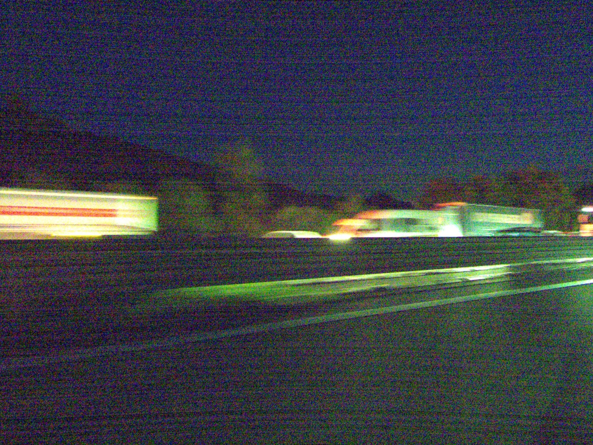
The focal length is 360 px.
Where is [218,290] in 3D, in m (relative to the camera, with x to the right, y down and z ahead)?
(-1.44, 1.20, 6.87)

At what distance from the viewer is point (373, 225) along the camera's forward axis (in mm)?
21020

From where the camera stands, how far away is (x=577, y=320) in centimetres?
558

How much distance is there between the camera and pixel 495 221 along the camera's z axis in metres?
34.8

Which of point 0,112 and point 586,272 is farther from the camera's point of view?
point 0,112

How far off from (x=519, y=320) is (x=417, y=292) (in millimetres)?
2296

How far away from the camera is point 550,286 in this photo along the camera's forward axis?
8622 millimetres

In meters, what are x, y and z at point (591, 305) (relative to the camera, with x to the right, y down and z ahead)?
(5.67, 1.53, 6.65)

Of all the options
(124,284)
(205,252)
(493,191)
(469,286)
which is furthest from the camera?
(493,191)

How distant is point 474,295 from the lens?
740 cm

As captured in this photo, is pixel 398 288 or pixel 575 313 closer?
pixel 575 313

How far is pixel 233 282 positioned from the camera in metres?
6.48

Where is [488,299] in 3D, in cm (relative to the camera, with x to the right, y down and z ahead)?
(387, 148, 710)

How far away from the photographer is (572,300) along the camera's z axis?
273 inches

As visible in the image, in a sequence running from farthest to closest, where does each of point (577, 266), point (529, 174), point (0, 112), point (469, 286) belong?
point (0, 112) > point (529, 174) > point (577, 266) > point (469, 286)

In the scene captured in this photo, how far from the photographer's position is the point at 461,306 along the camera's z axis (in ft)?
21.3

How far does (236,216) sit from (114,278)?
27689 mm

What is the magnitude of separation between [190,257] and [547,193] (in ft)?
198

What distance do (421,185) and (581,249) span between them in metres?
36.3

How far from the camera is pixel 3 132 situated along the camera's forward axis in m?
59.9

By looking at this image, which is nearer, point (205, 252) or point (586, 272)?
point (205, 252)

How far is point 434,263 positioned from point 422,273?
195cm

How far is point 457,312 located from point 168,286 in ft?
15.7
